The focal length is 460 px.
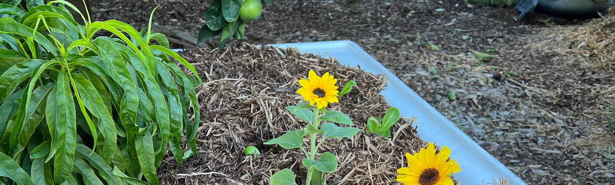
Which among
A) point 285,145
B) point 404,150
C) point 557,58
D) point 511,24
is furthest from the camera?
point 511,24

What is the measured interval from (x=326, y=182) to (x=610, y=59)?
2.70 metres

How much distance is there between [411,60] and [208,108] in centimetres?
197

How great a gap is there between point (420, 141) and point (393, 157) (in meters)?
0.15

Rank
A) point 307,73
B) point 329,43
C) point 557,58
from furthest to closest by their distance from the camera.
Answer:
point 557,58 → point 329,43 → point 307,73

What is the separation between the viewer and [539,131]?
238 centimetres

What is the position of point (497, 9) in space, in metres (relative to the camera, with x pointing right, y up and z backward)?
(1.68, 0.73, -4.05)

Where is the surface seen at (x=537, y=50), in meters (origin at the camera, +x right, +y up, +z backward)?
(1.63, 0.30, -3.24)

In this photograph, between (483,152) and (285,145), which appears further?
(483,152)

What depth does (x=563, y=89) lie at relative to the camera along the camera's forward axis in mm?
2754

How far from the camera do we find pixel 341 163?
1.24m

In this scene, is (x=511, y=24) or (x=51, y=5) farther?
(x=511, y=24)

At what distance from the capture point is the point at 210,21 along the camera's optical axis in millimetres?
1781

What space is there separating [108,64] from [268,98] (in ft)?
2.40

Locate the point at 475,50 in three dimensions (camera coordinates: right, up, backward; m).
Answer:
(1.21, 0.30, -3.30)

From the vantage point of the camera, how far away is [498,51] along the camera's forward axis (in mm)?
3270

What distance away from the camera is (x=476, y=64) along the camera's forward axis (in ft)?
10.1

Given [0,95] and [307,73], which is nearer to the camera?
[0,95]

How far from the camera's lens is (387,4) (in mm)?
4102

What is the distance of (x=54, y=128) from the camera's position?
0.80 meters

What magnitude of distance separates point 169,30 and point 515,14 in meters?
2.89

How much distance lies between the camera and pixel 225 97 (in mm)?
1501

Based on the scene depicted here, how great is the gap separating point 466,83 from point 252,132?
1.87 metres
